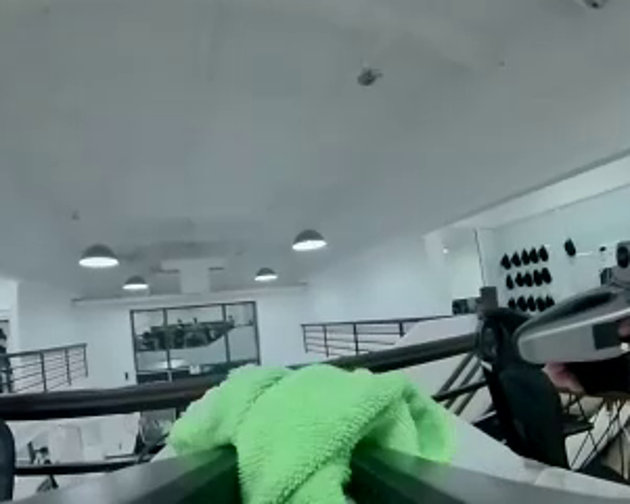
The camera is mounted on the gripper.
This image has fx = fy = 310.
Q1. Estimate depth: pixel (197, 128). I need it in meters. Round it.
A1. Approximately 3.54 meters

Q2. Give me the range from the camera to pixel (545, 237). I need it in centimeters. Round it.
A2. Approximately 433 centimeters

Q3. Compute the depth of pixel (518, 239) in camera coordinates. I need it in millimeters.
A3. Approximately 4741 millimeters

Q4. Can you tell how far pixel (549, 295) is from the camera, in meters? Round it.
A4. Approximately 4.26 meters

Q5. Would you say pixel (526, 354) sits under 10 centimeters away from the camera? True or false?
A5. False

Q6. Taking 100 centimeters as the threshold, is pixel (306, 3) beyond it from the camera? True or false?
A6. True

